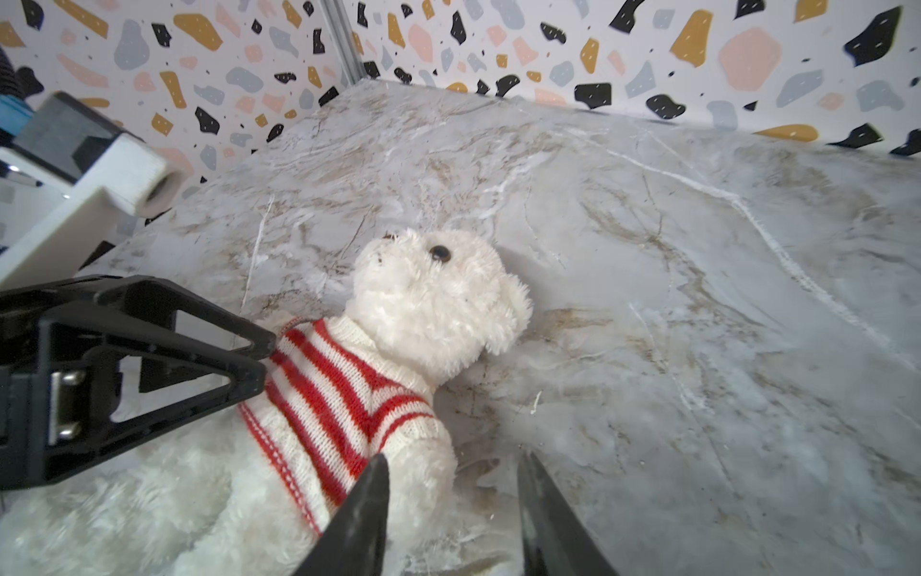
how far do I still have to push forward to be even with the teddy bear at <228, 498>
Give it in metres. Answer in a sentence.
The forward offset of the teddy bear at <228, 498> from the gripper's fingertips along the gripper's axis is 0.057 m.
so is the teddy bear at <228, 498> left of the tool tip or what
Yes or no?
Yes.
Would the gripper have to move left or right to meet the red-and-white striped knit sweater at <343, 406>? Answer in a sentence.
Relative to my fingers, the red-and-white striped knit sweater at <343, 406> is on my left.
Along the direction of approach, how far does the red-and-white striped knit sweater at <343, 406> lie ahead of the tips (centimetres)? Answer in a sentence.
The approach depth from the fingertips to the red-and-white striped knit sweater at <343, 406> is about 7.3 cm.
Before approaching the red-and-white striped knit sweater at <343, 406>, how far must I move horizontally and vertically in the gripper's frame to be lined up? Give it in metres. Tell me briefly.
It's 0.060 m to the left and 0.052 m down.
